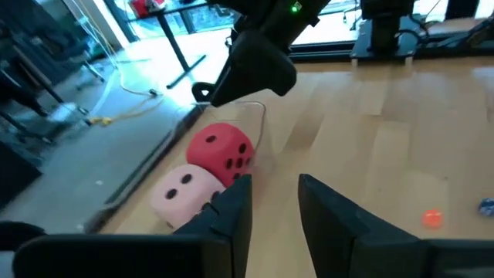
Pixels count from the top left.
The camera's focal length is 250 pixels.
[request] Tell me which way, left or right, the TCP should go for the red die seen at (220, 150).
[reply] Going by the photo, left.
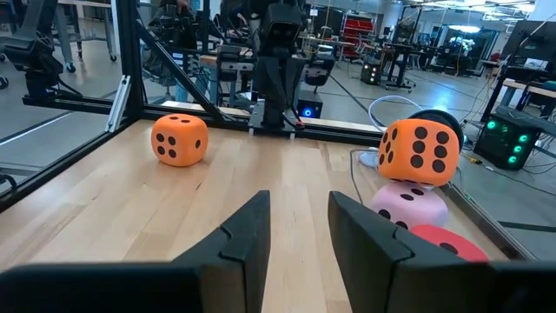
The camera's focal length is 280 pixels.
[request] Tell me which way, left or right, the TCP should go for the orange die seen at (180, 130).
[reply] Going by the photo, left.
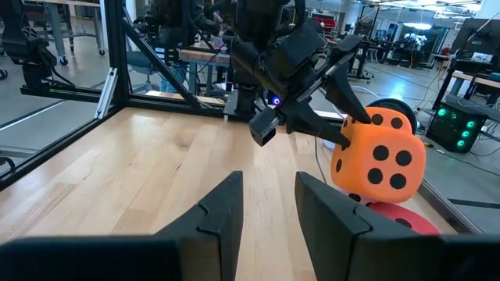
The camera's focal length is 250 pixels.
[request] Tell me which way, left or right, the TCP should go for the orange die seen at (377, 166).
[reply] Going by the photo, right.
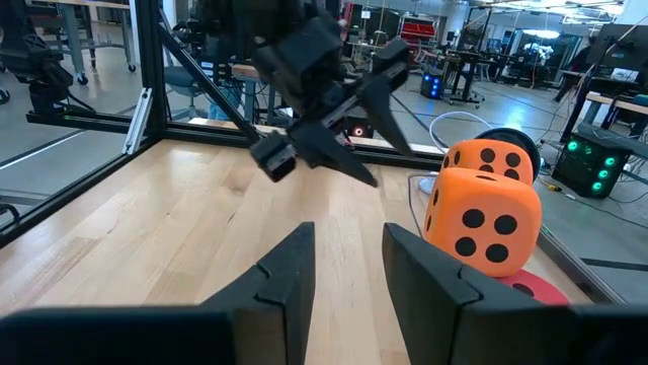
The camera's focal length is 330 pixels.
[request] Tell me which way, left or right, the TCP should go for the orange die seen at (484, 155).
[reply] Going by the photo, right.
